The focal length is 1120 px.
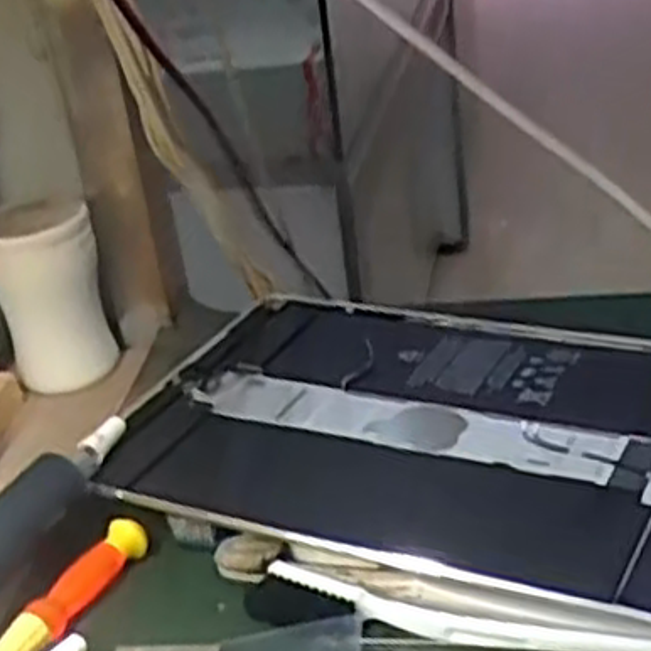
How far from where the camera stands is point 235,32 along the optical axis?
1261 mm

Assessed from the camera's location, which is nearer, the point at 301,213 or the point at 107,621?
the point at 107,621

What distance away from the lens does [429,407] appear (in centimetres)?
45.2

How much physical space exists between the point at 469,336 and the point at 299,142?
0.704 metres

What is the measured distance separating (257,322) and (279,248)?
0.040 m

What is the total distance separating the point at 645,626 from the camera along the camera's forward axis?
332mm

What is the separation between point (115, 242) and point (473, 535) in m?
0.242

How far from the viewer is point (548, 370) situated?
1.544 feet

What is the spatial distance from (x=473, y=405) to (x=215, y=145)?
0.535ft

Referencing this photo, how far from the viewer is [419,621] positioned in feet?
1.177

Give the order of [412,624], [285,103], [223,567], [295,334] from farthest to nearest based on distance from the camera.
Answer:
[285,103] > [295,334] > [223,567] > [412,624]

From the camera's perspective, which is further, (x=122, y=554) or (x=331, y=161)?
(x=331, y=161)

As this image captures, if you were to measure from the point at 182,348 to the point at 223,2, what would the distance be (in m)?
0.777

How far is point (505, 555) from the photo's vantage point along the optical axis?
0.412 m

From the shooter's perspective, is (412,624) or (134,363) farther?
(134,363)

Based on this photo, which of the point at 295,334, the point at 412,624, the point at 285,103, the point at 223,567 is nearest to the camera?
the point at 412,624

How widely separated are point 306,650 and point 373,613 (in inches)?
1.06

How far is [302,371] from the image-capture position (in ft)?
1.615

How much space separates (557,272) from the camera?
1322 millimetres

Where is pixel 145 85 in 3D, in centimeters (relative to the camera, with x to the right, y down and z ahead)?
(-7.4, -9.9, 46.8)

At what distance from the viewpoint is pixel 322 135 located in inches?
46.60

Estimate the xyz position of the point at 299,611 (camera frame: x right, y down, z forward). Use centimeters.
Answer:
(-0.9, 9.6, 37.0)

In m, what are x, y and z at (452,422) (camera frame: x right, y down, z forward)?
(0.051, 0.039, 0.443)
